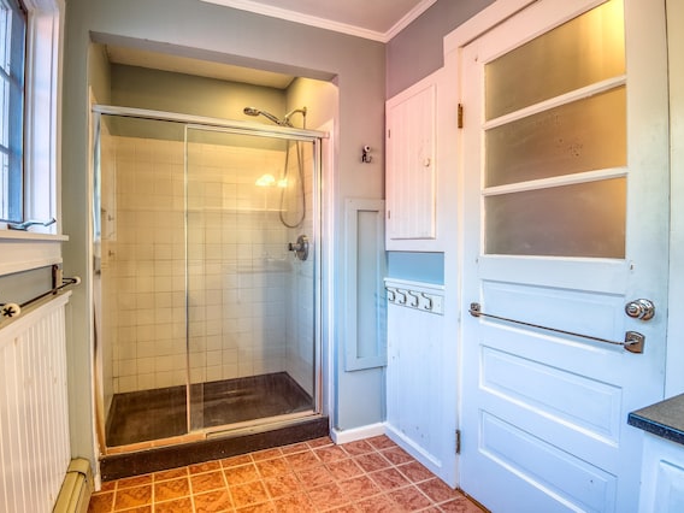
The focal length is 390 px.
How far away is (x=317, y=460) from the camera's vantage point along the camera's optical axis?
2.13 m

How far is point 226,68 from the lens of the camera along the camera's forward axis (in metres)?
2.85

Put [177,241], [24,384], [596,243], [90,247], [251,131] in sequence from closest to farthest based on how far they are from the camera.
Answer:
[24,384] → [596,243] → [90,247] → [251,131] → [177,241]

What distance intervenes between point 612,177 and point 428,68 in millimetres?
1159

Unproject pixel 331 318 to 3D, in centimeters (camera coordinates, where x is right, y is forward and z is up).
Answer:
(-7, 240, -38)

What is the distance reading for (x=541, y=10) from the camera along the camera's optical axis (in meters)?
1.46

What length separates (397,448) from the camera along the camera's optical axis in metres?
2.27

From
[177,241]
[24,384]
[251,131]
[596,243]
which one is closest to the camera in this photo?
[24,384]

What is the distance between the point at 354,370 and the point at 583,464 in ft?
4.14

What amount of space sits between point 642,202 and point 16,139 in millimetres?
2185

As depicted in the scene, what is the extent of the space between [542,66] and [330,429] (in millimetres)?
2162

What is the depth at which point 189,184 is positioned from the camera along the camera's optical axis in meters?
2.65

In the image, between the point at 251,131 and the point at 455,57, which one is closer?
the point at 455,57

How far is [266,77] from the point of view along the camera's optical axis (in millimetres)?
3058

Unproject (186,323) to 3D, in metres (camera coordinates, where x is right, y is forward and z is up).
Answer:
(-1.12, 2.76, -0.48)

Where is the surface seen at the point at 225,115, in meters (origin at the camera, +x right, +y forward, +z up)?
(-0.93, 3.07, 1.13)

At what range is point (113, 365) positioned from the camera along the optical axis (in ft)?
8.13

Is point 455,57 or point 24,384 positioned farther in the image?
point 455,57

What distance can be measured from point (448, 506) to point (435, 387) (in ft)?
1.71

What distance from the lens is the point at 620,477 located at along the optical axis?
1237 mm

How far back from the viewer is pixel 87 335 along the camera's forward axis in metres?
1.81

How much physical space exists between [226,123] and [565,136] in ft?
5.56

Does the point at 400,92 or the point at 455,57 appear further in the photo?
the point at 400,92
